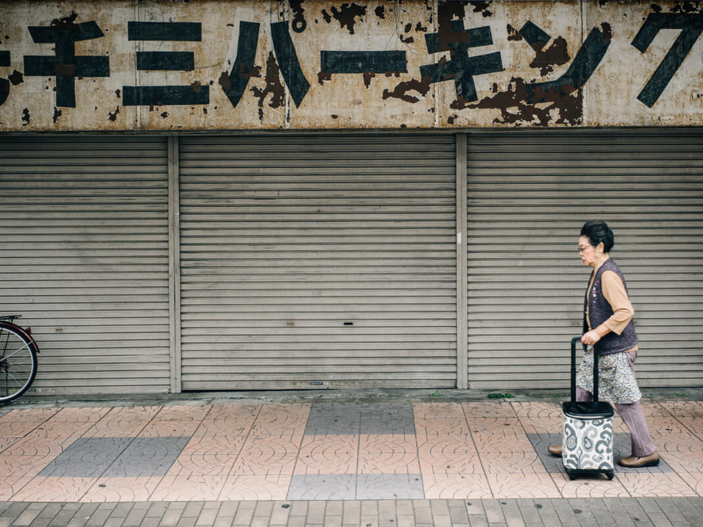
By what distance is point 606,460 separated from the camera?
4.88 meters

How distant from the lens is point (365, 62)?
6.74m

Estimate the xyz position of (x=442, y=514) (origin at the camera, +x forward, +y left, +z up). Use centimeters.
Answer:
(446, -62, -171)

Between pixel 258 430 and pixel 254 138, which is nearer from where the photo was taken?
pixel 258 430

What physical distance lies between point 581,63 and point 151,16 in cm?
445

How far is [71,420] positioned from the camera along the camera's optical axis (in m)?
6.56

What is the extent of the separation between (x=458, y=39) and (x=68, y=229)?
15.6 ft

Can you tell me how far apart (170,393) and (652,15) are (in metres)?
6.58

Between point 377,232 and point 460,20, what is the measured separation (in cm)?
240

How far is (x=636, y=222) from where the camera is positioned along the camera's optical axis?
7366mm

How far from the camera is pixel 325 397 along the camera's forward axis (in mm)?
7239

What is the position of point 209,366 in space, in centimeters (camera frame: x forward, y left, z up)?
(749, 163, -119)

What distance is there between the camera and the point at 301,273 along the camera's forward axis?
293 inches

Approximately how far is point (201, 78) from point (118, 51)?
3.00ft

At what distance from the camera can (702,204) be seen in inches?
289

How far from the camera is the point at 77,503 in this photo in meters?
4.68

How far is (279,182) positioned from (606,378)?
13.3ft

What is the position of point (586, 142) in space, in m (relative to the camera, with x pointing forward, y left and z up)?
(7.33, -2.63, 1.36)

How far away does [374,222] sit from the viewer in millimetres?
7410
